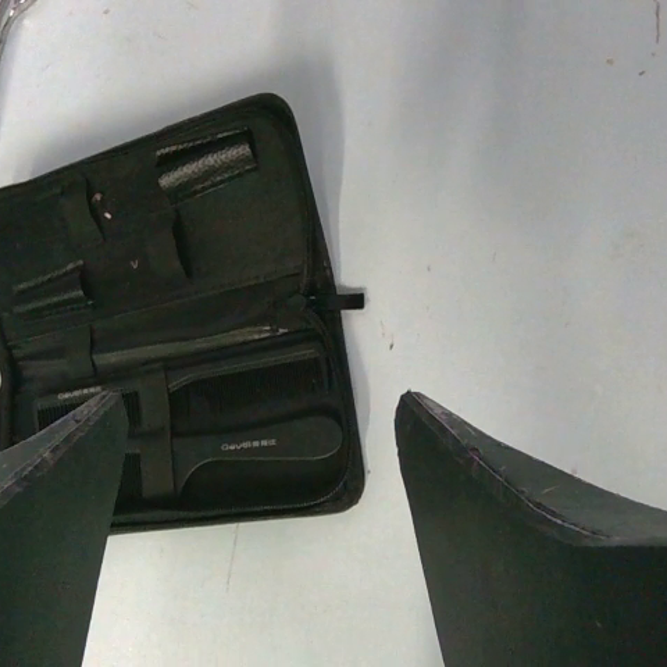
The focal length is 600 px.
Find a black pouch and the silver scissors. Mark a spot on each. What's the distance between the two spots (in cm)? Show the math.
Black pouch: at (147, 264), depth ≈ 33.5 cm
Silver scissors: at (0, 31), depth ≈ 46.0 cm
Gap across the image ≈ 24.1 cm
Depth gap = 46.0 - 33.5 = 12.5 cm
Total distance = √(gap across the image² + depth gap²) = √(24.1² + 12.5²) = 27.1 cm
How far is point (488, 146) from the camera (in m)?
0.30
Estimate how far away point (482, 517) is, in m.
0.09
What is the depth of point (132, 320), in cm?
34.2
